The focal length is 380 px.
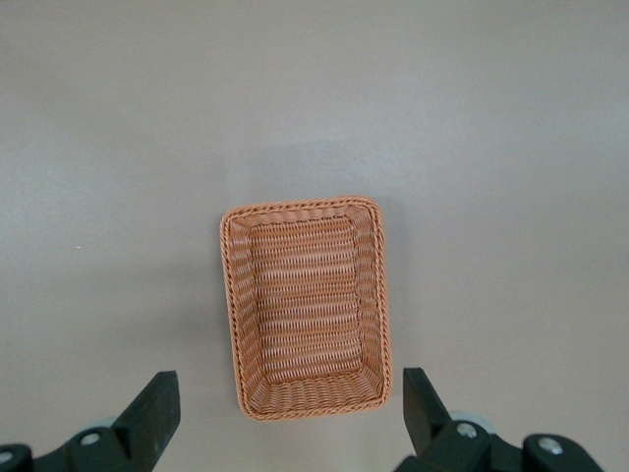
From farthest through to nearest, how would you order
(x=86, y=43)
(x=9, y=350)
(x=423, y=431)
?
(x=9, y=350)
(x=86, y=43)
(x=423, y=431)

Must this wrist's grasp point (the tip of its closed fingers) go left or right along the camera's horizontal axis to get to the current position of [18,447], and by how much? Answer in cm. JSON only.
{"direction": "left", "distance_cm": 6.7}

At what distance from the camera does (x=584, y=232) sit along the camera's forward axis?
2.117 feet

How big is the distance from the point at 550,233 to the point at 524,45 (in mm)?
313

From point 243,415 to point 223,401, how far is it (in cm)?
4.2

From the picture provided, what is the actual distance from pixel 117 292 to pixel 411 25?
2.124 feet

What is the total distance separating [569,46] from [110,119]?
751 mm

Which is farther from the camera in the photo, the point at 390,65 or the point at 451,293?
the point at 451,293

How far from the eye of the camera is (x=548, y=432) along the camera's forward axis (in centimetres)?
67.9

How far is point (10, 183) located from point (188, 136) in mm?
296

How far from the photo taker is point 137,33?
590 mm

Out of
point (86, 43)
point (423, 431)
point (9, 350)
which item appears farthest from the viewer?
point (9, 350)

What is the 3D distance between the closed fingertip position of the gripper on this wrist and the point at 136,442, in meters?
0.066

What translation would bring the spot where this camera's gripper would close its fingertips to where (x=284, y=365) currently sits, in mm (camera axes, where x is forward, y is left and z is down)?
(485, 44, 158)

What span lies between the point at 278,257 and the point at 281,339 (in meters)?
0.142

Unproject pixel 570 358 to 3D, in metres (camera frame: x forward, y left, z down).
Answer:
(0.667, -0.449, 0.214)

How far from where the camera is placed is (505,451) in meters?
0.102

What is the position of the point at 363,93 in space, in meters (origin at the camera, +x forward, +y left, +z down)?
(0.611, -0.074, -0.231)

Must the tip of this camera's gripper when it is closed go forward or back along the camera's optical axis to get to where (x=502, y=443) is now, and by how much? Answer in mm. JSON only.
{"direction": "back", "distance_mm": 57}

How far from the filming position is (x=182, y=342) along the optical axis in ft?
2.100

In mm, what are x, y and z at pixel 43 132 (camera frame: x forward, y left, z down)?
(600, 435, -168)

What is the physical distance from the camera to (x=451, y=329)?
65.4 cm

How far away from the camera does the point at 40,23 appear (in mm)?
584

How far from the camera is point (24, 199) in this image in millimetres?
609

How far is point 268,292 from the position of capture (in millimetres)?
635
